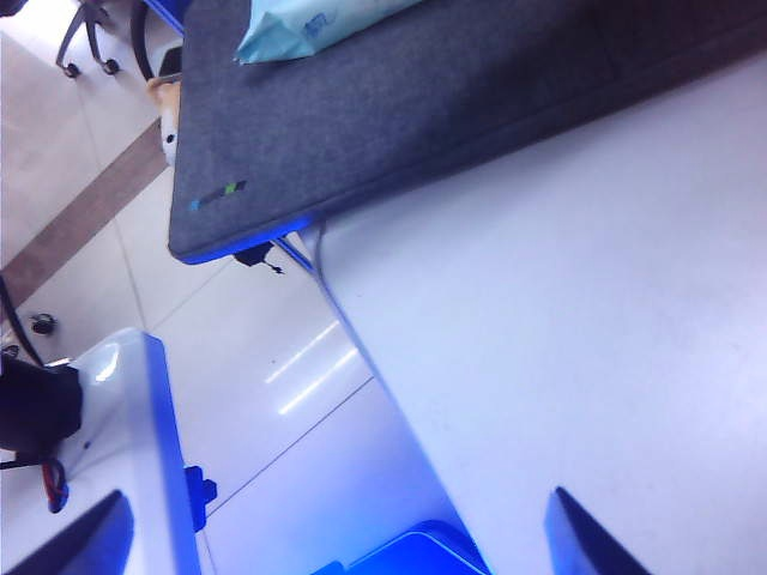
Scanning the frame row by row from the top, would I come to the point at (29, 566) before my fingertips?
no
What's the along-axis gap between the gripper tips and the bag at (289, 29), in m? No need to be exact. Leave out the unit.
0.35
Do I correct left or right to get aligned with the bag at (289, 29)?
left
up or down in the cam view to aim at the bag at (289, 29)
up
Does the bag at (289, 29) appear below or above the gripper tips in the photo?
above
